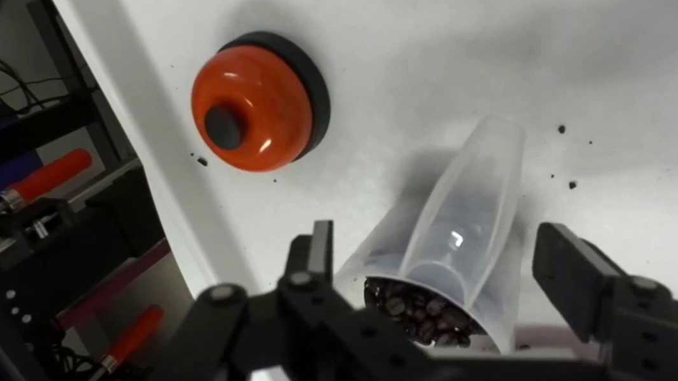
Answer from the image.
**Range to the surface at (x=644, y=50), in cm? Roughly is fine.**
17 centimetres from the camera.

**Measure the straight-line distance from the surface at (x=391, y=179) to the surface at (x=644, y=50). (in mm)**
Somewhere around 123 millimetres.

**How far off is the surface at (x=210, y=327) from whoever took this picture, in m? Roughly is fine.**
I'd estimate 0.10 metres.

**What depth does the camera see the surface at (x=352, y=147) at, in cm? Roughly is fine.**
Approximately 25 centimetres.

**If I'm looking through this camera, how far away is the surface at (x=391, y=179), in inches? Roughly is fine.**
It's 10 inches away.

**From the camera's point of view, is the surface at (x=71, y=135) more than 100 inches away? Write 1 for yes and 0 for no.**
0

